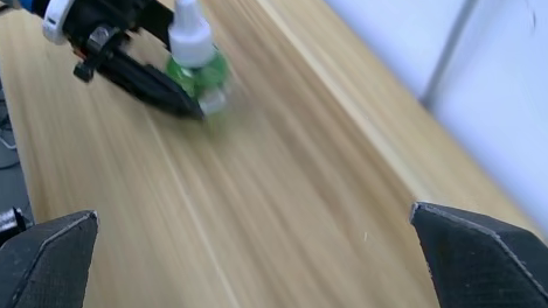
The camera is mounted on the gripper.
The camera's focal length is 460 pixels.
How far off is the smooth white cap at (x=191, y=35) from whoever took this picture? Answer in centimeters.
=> Close to 28.8 cm.
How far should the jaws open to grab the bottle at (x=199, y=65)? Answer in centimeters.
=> My estimate is 3.8 cm.
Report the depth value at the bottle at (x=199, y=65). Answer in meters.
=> Looks like 0.301 m.
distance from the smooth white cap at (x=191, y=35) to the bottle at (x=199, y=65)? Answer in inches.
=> ~0.8 in
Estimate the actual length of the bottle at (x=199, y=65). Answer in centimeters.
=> Best guess, 7.2 cm.
